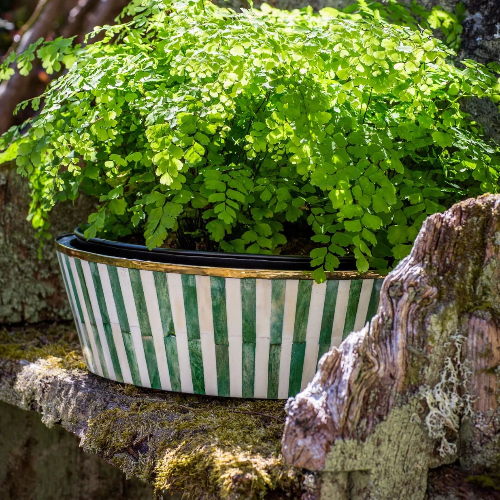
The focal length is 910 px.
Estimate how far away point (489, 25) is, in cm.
139.0
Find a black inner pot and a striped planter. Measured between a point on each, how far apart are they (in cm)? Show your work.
Black inner pot: pixel (196, 256), depth ≈ 109.5 cm
Striped planter: pixel (208, 322), depth ≈ 110.7 cm
Difference in the image plane ≈ 8.3 cm
Depth difference = 110.7 - 109.5 = 1.2 cm
Distance = √(difference in the image plane² + depth difference²) = √(8.3² + 1.2²) = 8.4 cm
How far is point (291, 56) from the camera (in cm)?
106.2
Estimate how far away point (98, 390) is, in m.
1.207
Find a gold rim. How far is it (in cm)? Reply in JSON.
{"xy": [209, 271], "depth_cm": 108.3}
